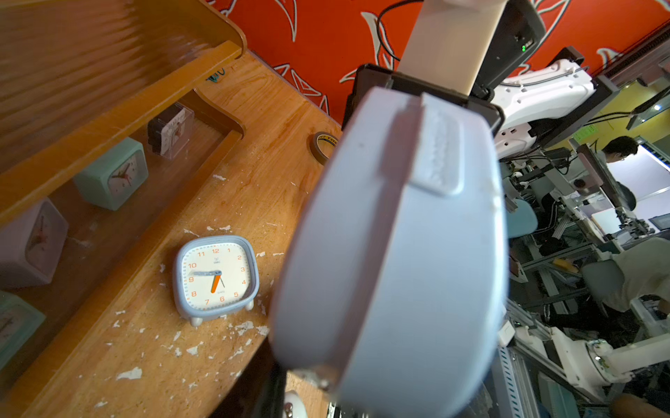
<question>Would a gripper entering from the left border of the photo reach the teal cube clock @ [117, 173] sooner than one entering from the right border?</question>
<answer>yes</answer>
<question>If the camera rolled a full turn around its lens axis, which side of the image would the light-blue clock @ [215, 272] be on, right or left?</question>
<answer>left</answer>
